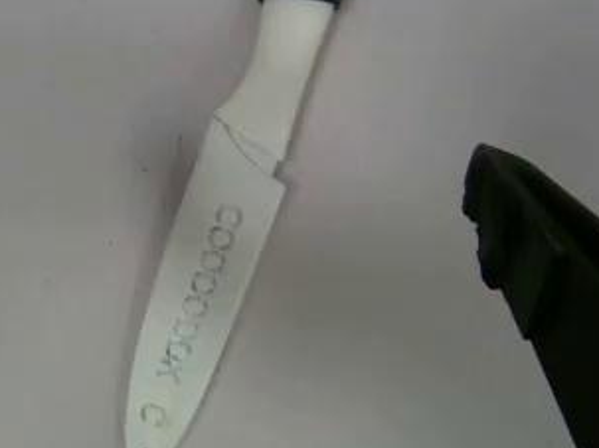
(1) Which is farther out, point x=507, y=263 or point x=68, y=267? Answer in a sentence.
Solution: The more distant is point x=68, y=267.
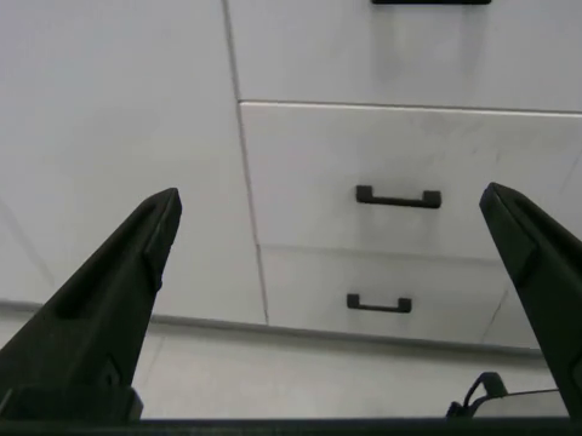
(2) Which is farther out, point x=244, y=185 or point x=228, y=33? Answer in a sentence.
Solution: The more distant is point x=244, y=185.
